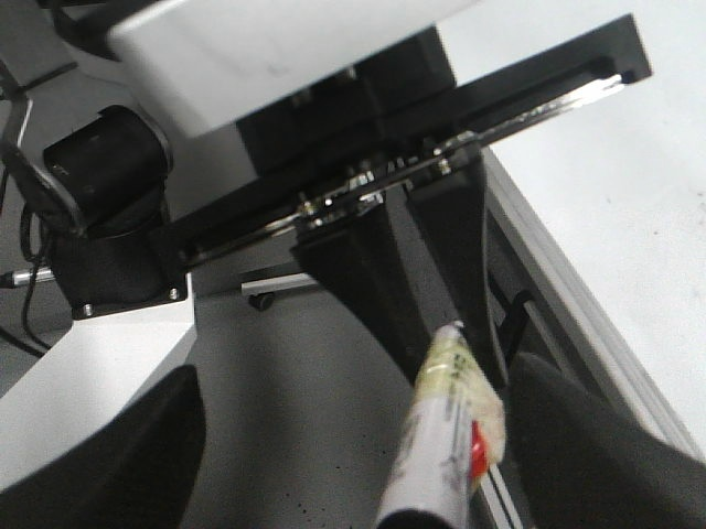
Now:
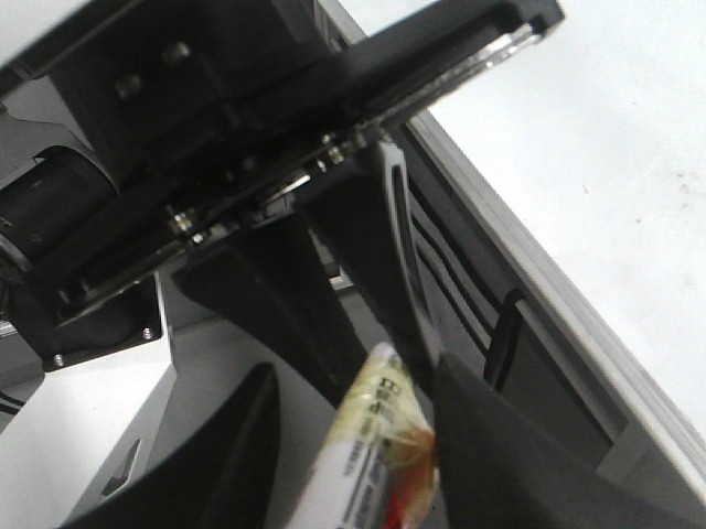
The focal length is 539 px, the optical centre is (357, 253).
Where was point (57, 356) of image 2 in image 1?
[87, 306]
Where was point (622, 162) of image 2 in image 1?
[645, 177]
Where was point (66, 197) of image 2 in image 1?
[118, 154]
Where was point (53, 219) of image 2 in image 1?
[104, 173]
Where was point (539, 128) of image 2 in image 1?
[569, 137]
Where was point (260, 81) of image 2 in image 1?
moved
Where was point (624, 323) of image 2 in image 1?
[632, 326]
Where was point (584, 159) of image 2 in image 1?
[609, 170]
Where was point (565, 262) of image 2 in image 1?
[580, 266]
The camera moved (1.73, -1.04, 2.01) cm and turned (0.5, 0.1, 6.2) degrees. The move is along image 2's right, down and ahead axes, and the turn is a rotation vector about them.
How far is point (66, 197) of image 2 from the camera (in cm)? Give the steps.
Match in image 1: (118, 154)
Lens distortion: small
Corrected for the turn = (118, 154) rotated by (-0.5, -0.1, -6.2) degrees = (108, 185)
Parallax in x = 108 − 66 = 42 px
Pixels from centre = 108 − 357 = -249 px
Depth = (focal length × move right − pixels from centre × move ahead) ÷ parallax = (539 × 1.73 − (-249) × 2.01) ÷ 42 = (932.47 − (-500.49)) ÷ 42 = 1432.96 ÷ 42 = 34.1 cm
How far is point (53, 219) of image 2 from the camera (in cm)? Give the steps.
Match in image 1: (104, 173)
Lens distortion: small
Corrected for the turn = (104, 173) rotated by (-0.5, -0.1, -6.2) degrees = (96, 206)
Parallax in x = 96 − 53 = 43 px
Pixels from centre = 96 − 357 = -261 px
Depth = (focal length × move right − pixels from centre × move ahead) ÷ parallax = (539 × 1.73 − (-261) × 2.01) ÷ 43 = (932.47 − (-524.61)) ÷ 43 = 1457.08 ÷ 43 = 33.9 cm
